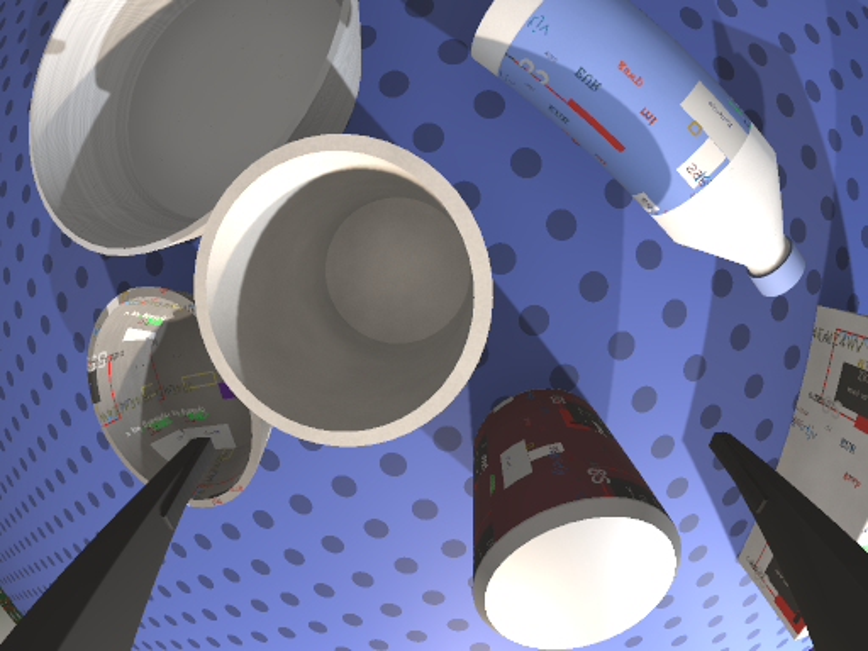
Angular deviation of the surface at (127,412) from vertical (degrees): 15
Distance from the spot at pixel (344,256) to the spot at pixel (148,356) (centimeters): 14.5
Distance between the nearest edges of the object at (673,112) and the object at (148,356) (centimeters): 16.2
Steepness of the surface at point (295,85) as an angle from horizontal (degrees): 0
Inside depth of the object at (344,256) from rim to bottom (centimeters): 10.3
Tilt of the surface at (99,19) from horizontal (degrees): 79
